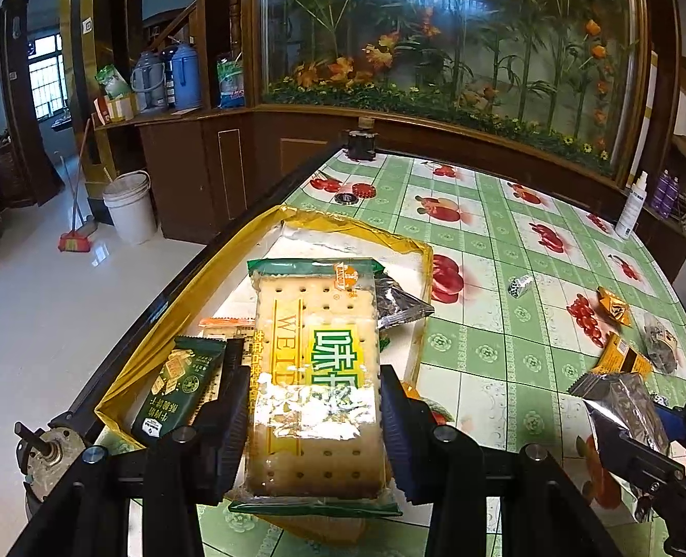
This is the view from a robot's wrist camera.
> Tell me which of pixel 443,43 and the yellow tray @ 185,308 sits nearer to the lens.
yellow tray @ 185,308
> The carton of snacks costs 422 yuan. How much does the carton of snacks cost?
422 yuan
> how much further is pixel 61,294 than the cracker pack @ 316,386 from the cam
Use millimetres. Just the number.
1148
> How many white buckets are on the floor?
There is one white bucket on the floor.
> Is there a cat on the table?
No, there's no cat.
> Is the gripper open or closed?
The gripper is closed around a packaged snack.
